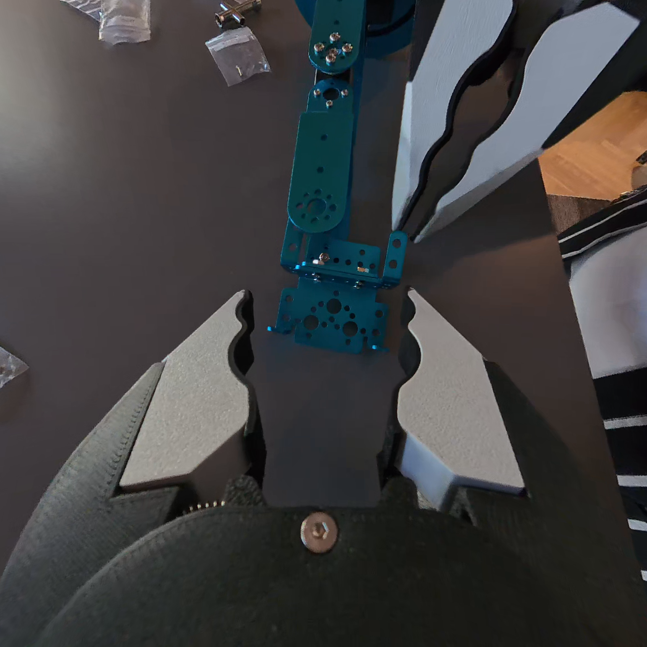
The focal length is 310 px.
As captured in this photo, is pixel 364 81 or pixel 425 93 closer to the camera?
pixel 425 93

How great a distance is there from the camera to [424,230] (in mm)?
156

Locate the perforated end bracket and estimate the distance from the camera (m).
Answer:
(333,318), 0.164 m

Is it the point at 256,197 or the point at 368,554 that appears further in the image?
the point at 256,197

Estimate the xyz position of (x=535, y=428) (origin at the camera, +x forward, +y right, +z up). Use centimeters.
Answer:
(7.0, 4.9, -2.4)

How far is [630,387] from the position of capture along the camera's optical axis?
20.1 cm

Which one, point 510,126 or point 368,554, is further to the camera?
point 510,126

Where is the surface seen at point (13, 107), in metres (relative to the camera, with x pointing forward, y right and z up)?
(0.226, -0.226, 0.158)

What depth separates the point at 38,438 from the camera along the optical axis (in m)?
0.15

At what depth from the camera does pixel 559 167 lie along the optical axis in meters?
1.67

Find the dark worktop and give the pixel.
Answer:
(120, 189)

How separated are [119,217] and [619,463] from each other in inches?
14.19

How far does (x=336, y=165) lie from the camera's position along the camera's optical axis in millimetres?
135

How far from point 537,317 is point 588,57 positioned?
0.388 ft

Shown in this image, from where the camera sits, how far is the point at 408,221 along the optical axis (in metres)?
0.20

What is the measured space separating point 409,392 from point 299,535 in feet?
0.14

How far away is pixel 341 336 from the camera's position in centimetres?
16.2

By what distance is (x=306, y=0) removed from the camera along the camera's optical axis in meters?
0.23

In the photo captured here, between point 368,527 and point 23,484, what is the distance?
0.557ft
